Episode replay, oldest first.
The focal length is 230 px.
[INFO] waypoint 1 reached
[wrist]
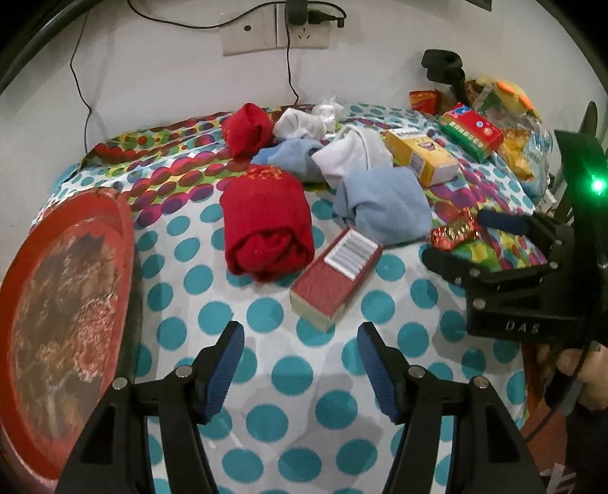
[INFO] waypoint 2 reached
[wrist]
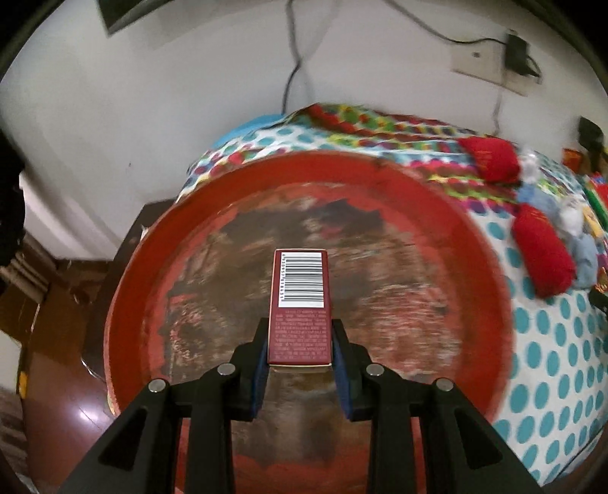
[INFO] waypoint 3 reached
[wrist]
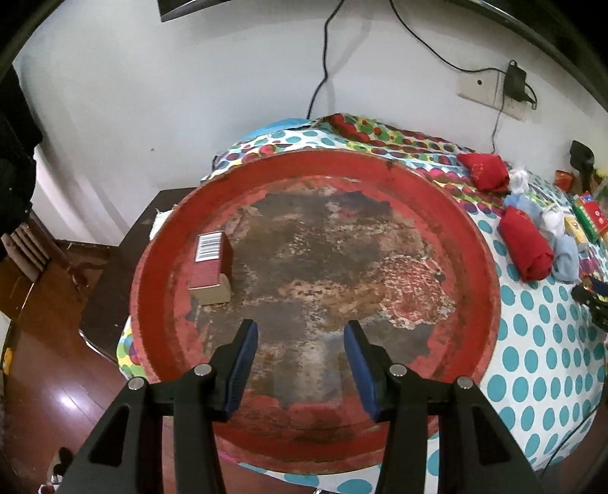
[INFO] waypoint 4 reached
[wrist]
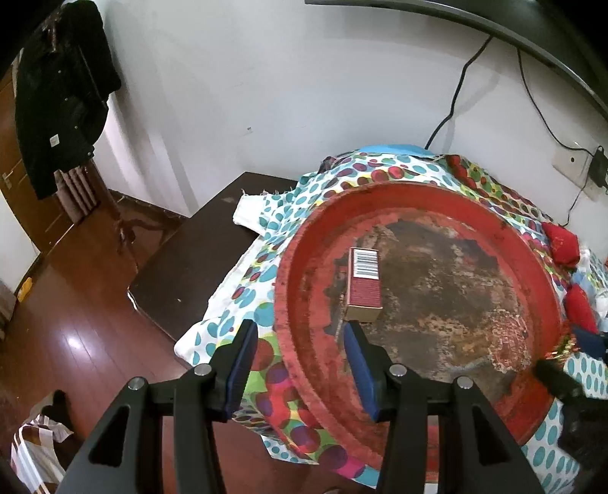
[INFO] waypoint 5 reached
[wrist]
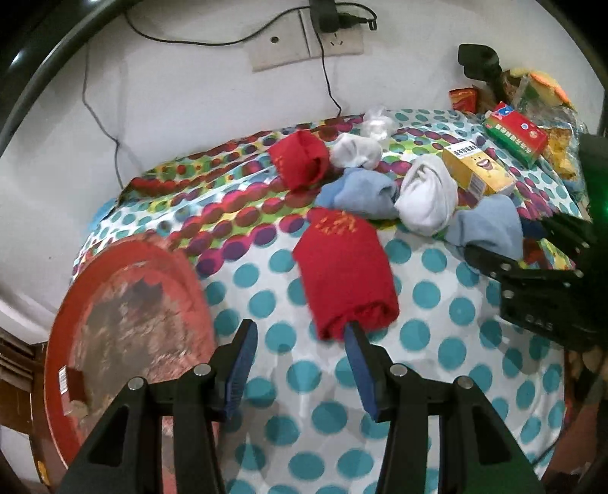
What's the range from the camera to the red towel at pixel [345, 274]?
The red towel at pixel [345, 274] is at a depth of 13.5 cm.
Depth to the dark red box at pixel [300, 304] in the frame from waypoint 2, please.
The distance from the camera to the dark red box at pixel [300, 304] in the frame from waypoint 2 is 10.9 cm.
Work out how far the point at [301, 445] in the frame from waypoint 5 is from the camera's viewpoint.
The z-distance from the camera to the point at [301, 445] in the frame from waypoint 5 is 12.2 cm.
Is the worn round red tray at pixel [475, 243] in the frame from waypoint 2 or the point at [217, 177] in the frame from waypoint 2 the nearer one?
From the camera's viewpoint, the closer of the worn round red tray at pixel [475, 243] in the frame from waypoint 2 and the point at [217, 177] in the frame from waypoint 2 is the worn round red tray at pixel [475, 243] in the frame from waypoint 2.
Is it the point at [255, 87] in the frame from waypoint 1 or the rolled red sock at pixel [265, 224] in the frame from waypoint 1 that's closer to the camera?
Of the two, the point at [255, 87] in the frame from waypoint 1 and the rolled red sock at pixel [265, 224] in the frame from waypoint 1, the one nearest the camera is the rolled red sock at pixel [265, 224] in the frame from waypoint 1.
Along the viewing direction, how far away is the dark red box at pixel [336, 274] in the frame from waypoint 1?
The distance from the camera to the dark red box at pixel [336, 274] in the frame from waypoint 1 is 13.1 cm.
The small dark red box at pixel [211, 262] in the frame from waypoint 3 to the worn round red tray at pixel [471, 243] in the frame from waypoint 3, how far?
The distance of the small dark red box at pixel [211, 262] in the frame from waypoint 3 from the worn round red tray at pixel [471, 243] in the frame from waypoint 3 is about 23.8 cm.
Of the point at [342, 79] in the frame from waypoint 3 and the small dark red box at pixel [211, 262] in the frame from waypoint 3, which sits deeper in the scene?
In terms of distance to the camera, between the point at [342, 79] in the frame from waypoint 3 and the small dark red box at pixel [211, 262] in the frame from waypoint 3 the larger belongs to the point at [342, 79] in the frame from waypoint 3.
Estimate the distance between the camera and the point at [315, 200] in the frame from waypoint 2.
The point at [315, 200] in the frame from waypoint 2 is at a depth of 23.9 cm.
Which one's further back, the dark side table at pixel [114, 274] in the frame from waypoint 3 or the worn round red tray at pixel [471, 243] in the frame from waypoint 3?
Ranking the dark side table at pixel [114, 274] in the frame from waypoint 3 and the worn round red tray at pixel [471, 243] in the frame from waypoint 3 by depth, the farther comes out as the dark side table.
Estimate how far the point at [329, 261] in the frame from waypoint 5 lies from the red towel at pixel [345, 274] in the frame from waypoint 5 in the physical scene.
Straight-line distance, the red towel at pixel [345, 274] in the frame from waypoint 5 to the point at [329, 261] in the frame from waypoint 5: 1.5 cm.
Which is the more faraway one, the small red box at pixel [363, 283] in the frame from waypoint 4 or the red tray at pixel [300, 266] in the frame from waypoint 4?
As for the small red box at pixel [363, 283] in the frame from waypoint 4 and the red tray at pixel [300, 266] in the frame from waypoint 4, the farther away is the red tray.
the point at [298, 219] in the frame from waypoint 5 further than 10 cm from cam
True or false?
true
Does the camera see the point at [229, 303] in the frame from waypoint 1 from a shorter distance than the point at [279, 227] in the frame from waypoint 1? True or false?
false
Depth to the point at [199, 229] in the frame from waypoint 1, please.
The distance between the camera and the point at [199, 229] in the frame from waypoint 1 comes out to 19.0 cm.
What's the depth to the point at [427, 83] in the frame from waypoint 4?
The point at [427, 83] in the frame from waypoint 4 has a depth from the camera of 28.4 cm.
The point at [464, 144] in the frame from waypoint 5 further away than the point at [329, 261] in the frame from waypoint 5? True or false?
true
